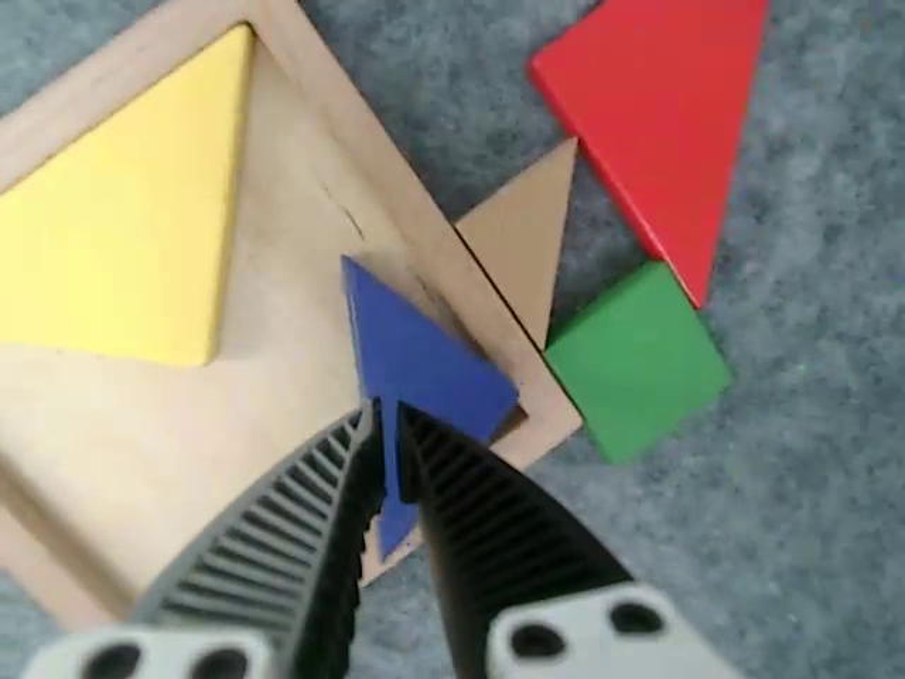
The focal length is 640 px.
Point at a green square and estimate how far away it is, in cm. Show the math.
Position in the image: (637, 361)
Edge pixels: (574, 402), (700, 321)
Apparent span = sqrt((700 - 574)^2 + (402 - 321)^2) = 150 px
Physical span ≈ 3.6 cm
Distance from the camera = focal length * physical span / apparent span = 640 * 3.6 / 150 = 15.4 cm
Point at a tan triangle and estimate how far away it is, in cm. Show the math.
Position in the image: (526, 234)
Edge pixels: (456, 228), (561, 244)
Apparent span = sqrt((561 - 456)^2 + (244 - 228)^2) = 106 px
Physical span ≈ 2.5 cm
Distance from the camera = focal length * physical span / apparent span = 640 * 2.5 / 106 = 15.1 cm
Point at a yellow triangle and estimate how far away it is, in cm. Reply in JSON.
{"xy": [129, 239], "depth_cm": 13.3}
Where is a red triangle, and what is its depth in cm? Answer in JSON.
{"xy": [658, 106], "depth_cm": 14.3}
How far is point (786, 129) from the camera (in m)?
0.154
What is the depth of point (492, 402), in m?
0.146
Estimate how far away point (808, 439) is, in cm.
16.7
